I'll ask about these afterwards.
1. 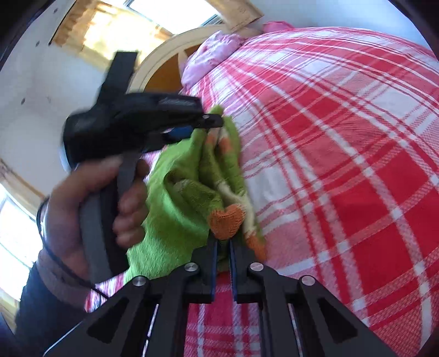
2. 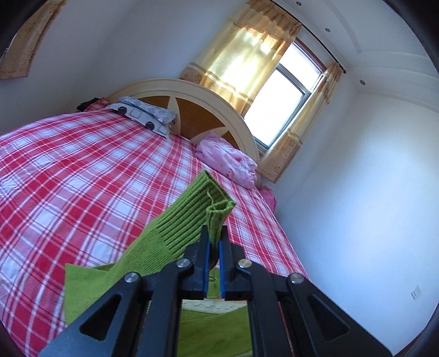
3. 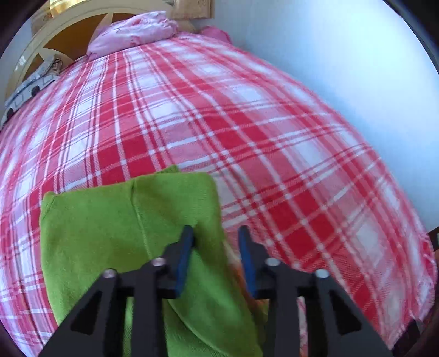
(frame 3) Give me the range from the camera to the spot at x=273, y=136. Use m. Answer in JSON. {"value_m": 0.240}
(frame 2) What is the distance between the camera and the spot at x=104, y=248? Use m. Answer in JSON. {"value_m": 0.271}
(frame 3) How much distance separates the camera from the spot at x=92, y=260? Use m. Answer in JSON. {"value_m": 0.105}
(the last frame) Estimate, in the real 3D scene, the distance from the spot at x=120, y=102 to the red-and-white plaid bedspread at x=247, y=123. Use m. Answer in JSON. {"value_m": 0.258}
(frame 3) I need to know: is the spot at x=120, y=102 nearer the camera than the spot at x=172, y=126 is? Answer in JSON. {"value": false}
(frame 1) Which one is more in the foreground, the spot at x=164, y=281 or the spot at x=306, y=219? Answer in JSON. {"value": "spot at x=164, y=281"}
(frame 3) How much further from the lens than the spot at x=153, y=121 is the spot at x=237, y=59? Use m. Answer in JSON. {"value_m": 0.190}
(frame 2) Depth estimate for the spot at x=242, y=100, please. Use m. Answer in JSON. {"value_m": 1.458}
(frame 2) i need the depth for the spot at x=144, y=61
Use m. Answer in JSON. {"value_m": 1.133}
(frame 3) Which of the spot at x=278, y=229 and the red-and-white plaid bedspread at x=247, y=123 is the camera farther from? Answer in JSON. {"value": "red-and-white plaid bedspread at x=247, y=123"}
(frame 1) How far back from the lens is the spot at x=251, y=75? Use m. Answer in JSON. {"value_m": 0.319}
